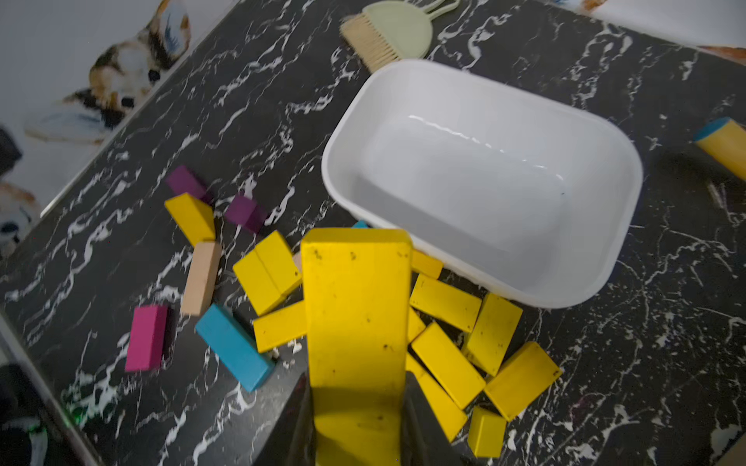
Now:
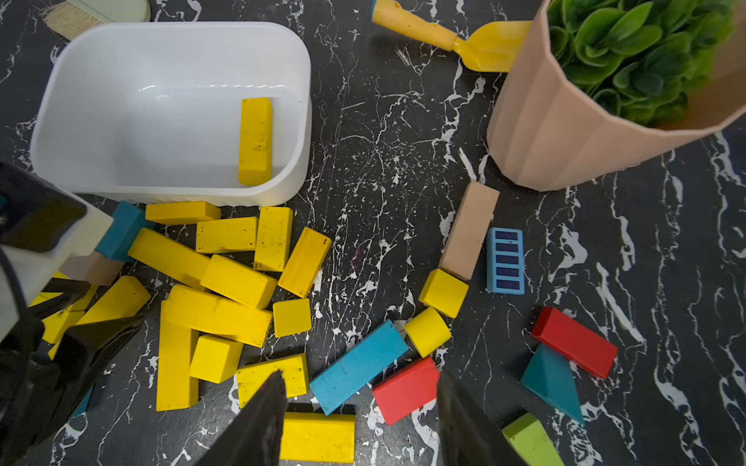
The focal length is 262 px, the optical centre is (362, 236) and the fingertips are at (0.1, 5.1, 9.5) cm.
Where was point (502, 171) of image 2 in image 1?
out of view
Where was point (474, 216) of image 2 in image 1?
out of view
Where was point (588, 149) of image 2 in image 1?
out of view
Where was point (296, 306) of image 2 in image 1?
[495, 425]
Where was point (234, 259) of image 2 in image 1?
[450, 338]
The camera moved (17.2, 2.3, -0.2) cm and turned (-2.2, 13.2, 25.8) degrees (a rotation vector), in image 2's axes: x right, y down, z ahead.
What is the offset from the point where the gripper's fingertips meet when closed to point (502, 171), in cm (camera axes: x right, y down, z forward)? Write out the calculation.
Match in image 1: out of view, so can't triangulate
Depth by eye ≈ 27.0 cm
Right of the camera ≈ 14.5 cm
Down from the camera ≈ -6.3 cm
Offset = (right, down, depth) − fingertips = (14.5, -6.3, 27.0) − (0.1, 5.1, 9.5) = (14.4, -11.4, 17.5) cm
Between the fingers? no
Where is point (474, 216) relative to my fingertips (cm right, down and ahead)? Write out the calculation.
Match in image 1: out of view, so can't triangulate
Depth by eye ≈ 25.6 cm
Right of the camera ≈ 11.0 cm
Down from the camera ≈ -1.8 cm
Offset = (right, down, depth) − fingertips = (11.0, -1.8, 25.6) − (0.1, 5.1, 9.5) = (10.9, -6.9, 16.1) cm
Between the fingers? no
